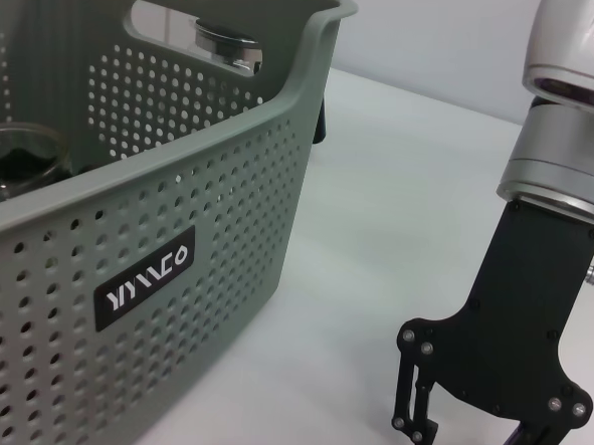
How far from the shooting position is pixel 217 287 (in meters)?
0.305

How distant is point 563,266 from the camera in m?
0.253

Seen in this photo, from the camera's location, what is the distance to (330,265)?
0.460 m

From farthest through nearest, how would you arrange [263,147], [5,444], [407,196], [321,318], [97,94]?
[407,196] → [97,94] → [321,318] → [263,147] → [5,444]

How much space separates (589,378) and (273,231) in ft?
0.743

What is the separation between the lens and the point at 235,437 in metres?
0.309

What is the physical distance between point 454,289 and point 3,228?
14.09 inches

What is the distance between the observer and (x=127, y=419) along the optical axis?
0.273 metres

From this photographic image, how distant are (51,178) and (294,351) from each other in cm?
17.0

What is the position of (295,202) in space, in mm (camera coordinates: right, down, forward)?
(-1, -12, 375)

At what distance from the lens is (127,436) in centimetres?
28.3

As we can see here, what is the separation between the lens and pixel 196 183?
0.249 meters

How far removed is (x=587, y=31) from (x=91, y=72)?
34.1 centimetres

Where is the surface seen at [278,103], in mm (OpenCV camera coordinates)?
(-8, -55, 284)

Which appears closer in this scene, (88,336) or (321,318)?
(88,336)

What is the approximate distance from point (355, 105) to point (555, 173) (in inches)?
21.82

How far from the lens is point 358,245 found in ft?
1.612

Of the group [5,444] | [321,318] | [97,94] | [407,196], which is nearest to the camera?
[5,444]

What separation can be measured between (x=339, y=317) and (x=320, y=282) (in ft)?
0.130

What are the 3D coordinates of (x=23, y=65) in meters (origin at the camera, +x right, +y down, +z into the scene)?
(-0.195, -0.112, 0.442)

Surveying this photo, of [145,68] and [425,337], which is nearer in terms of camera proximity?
[425,337]

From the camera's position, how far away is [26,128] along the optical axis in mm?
353

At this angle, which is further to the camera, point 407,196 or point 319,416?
point 407,196
